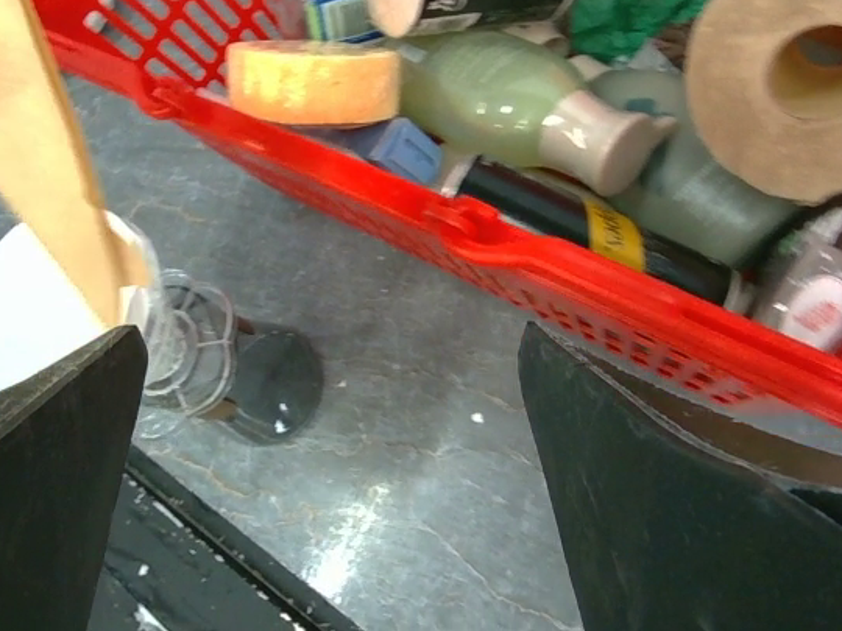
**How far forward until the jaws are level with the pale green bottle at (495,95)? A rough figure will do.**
About 10 in.

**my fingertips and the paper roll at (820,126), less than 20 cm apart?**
no

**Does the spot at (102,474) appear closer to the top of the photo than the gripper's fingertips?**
No.

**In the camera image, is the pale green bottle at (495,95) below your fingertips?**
No.

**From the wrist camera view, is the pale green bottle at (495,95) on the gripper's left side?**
no

